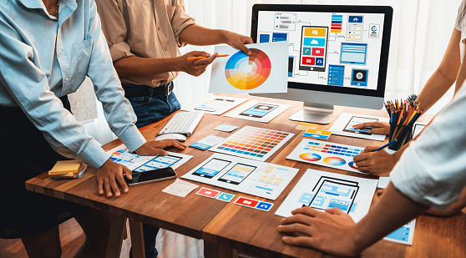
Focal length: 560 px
[request] is the desktop computer monitor over 80 cm wide
[A] Yes
[B] No
[reply] B
[request] I'm curious how long the printed chart paper at column 243, row 175 is.
[A] 20 cm
[B] 31 cm
[reply] B
[request] From this vantage point, how far off is the printed chart paper at column 243, row 175?
[A] 52 cm
[B] 92 cm
[C] 288 cm
[D] 162 cm
[reply] D
[request] Can you measure the white keyboard at column 183, row 123 to the desktop computer monitor at column 329, row 54?
[A] 57 cm
[B] 85 cm
[reply] A
